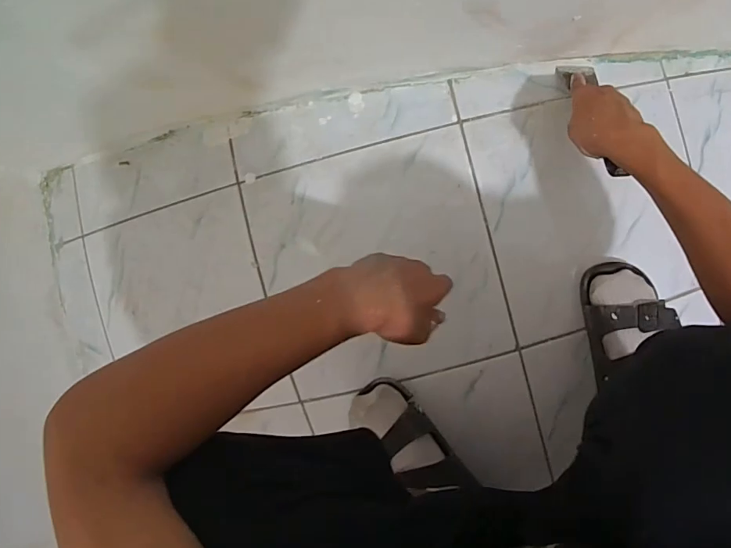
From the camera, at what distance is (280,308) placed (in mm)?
332

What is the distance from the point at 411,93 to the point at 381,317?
32.3cm

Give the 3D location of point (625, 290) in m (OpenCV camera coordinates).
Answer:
(0.311, 0.027, 0.521)

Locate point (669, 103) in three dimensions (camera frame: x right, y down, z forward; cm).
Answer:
(39.7, -22.4, 51.6)

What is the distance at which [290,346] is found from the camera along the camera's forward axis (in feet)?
1.065

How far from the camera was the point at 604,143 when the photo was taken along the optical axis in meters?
0.386

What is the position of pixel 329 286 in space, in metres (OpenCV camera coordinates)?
(-0.027, 0.009, 0.350)

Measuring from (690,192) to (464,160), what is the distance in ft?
0.944

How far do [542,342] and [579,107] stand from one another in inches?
11.77

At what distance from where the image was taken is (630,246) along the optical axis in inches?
21.56

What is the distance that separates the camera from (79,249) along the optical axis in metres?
0.660

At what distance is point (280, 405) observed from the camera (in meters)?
0.647

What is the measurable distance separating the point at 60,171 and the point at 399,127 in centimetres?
54.4

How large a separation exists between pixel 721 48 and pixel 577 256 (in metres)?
0.388

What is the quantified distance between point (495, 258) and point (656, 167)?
0.254 meters

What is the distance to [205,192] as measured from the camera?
0.619 metres

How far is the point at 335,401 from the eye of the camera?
626mm

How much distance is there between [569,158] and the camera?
546 millimetres
